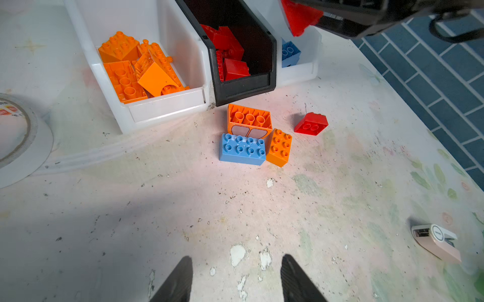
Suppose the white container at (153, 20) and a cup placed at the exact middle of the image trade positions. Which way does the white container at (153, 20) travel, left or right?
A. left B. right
B. right
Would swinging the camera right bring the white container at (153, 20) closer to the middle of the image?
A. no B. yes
A. no
